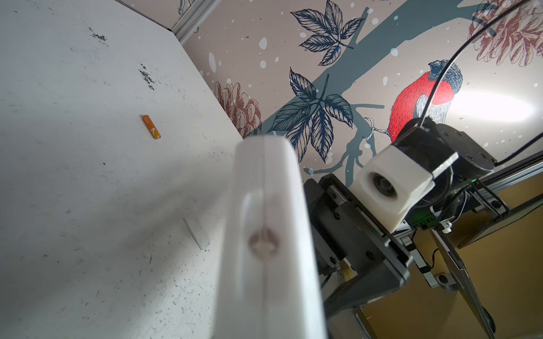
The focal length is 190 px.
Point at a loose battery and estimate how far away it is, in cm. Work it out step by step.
Location: (152, 126)
Edges: (144, 115), (158, 138)
Span in pixels = sqrt((158 - 144)^2 + (138 - 115)^2) = 27 px
Real span: about 4.6 cm
Depth = focal length * real span / span in pixels = 190 * 4.6 / 27 = 32.4 cm
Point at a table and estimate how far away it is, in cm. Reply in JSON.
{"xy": [74, 191], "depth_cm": 20.7}
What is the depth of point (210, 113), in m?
0.585
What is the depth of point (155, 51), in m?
0.499
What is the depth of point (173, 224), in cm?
28.7
